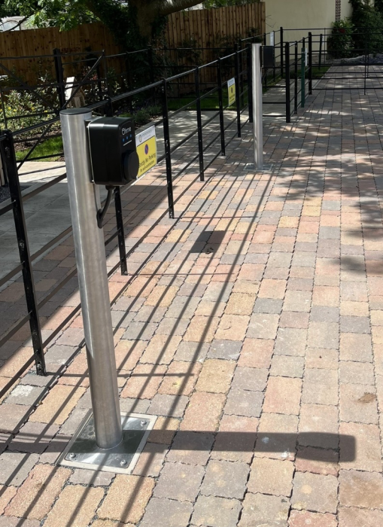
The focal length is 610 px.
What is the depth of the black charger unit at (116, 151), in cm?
251.4
